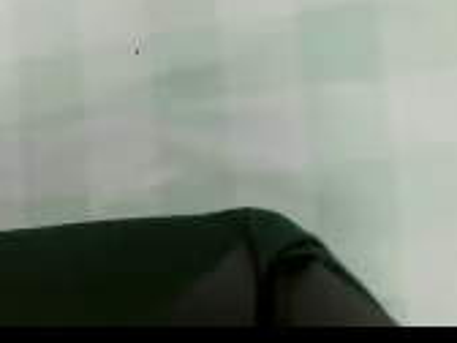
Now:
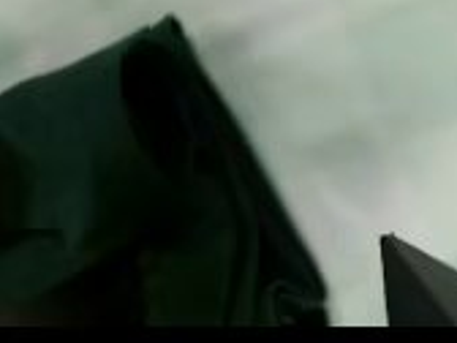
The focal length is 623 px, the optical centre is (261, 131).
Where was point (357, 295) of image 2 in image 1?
out of view
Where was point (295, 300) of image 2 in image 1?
out of view
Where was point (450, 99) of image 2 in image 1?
out of view
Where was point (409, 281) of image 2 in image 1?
on the gripper
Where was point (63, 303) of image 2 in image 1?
on the gripper
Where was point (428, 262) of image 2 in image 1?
on the gripper
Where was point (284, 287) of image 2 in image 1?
out of view
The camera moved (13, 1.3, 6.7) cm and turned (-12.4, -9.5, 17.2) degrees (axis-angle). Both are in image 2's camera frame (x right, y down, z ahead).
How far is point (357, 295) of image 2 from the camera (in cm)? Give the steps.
Match in image 1: out of view, so can't triangulate
Estimated depth ≈ 20.3 cm
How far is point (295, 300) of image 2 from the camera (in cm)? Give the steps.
Match in image 1: out of view, so can't triangulate
Estimated depth ≈ 20.8 cm
